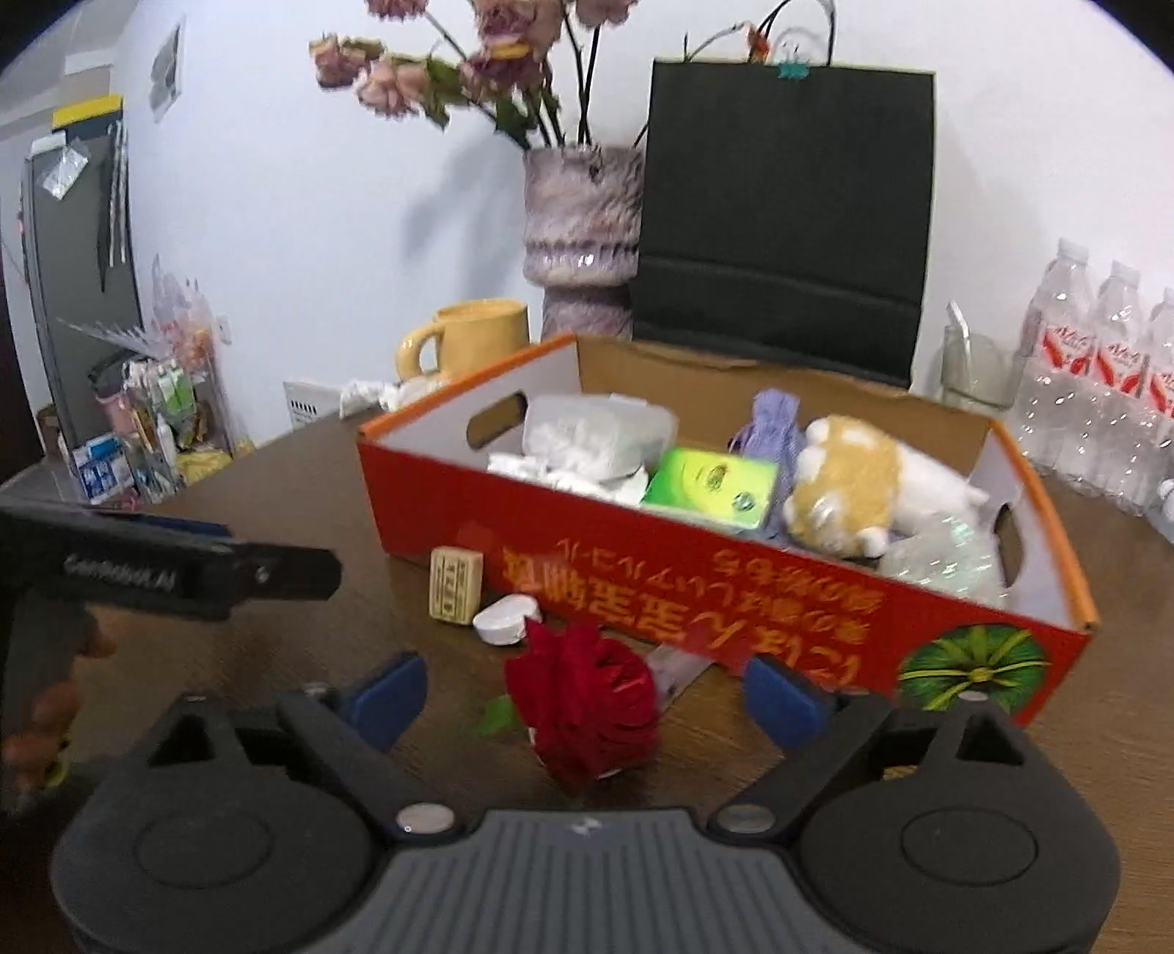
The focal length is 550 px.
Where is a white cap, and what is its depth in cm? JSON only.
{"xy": [507, 619], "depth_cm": 22.9}
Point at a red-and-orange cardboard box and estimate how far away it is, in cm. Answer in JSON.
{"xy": [734, 580], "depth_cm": 18.6}
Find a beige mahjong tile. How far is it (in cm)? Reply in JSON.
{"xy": [454, 585], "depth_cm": 23.8}
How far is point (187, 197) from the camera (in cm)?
110.3
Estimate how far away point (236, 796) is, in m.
0.05
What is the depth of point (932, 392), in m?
0.46
